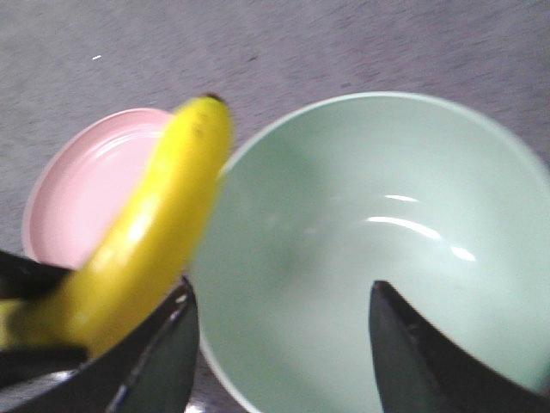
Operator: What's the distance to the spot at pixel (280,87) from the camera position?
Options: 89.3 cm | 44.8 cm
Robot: 44.8 cm
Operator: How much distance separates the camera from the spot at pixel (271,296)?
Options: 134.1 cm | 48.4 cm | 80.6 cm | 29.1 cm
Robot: 29.1 cm
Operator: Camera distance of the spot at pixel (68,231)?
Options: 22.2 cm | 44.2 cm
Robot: 44.2 cm
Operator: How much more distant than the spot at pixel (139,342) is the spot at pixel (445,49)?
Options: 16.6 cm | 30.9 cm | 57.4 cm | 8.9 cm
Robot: 30.9 cm
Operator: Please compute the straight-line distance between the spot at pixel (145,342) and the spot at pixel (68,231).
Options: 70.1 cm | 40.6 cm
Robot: 40.6 cm
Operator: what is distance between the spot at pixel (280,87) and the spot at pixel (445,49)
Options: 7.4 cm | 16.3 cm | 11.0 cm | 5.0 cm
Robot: 16.3 cm
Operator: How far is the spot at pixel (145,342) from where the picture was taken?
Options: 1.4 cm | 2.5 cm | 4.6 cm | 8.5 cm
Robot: 8.5 cm
